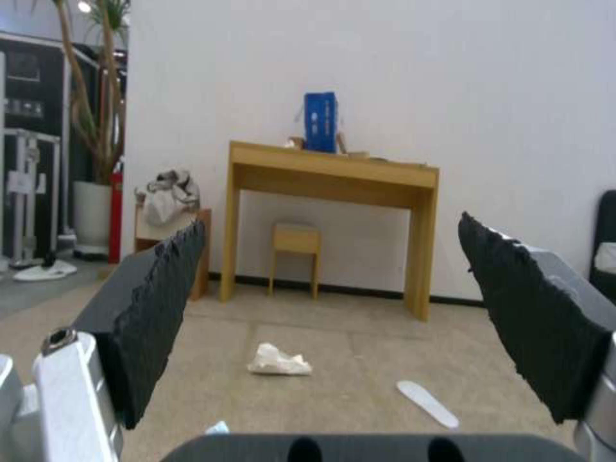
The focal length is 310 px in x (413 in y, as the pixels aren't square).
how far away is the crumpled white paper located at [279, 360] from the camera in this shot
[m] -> 1.26 meters
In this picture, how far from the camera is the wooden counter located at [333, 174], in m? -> 2.09 meters
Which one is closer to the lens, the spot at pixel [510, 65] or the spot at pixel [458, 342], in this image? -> the spot at pixel [458, 342]
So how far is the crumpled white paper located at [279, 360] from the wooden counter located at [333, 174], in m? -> 1.11 meters
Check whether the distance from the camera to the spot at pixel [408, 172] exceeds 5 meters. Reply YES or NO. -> NO
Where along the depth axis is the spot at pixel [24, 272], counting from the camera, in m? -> 2.03 meters
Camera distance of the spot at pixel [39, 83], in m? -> 2.64 meters
